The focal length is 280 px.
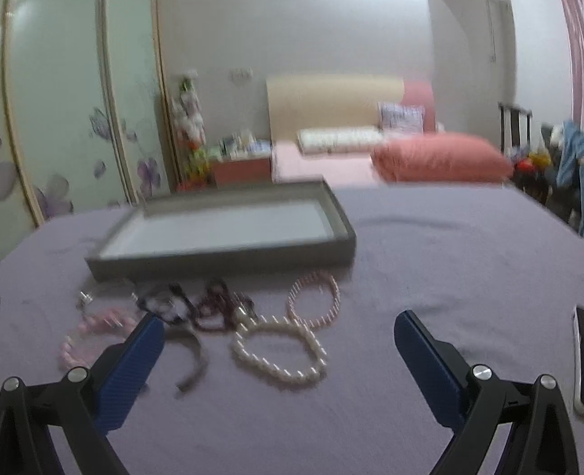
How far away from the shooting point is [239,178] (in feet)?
6.756

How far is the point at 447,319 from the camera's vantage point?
210 mm

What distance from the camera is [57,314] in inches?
9.00

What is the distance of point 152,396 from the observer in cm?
16.1

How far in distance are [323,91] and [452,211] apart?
78.03 inches

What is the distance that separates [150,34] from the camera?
1.579 meters

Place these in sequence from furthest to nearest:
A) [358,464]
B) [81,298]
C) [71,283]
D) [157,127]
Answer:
[157,127] > [71,283] > [81,298] > [358,464]

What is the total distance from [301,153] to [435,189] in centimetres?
155.4

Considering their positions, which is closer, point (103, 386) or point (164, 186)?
point (103, 386)

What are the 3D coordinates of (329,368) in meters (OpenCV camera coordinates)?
(0.028, 0.095, 0.185)

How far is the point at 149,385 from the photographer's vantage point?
16.9 cm

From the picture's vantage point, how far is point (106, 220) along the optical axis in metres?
0.461

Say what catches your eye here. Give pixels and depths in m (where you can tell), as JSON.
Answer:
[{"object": "empty grey cardboard tray", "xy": [221, 258], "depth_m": 0.281}, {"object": "white pearl bracelet", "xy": [280, 354]}]

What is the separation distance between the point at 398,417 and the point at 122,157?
5.825 feet

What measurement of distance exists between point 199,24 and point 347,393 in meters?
2.565

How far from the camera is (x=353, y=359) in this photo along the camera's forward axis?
190mm

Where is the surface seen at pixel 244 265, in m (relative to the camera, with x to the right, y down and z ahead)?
(-0.050, 0.029, 0.288)

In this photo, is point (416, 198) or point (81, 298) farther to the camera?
point (416, 198)
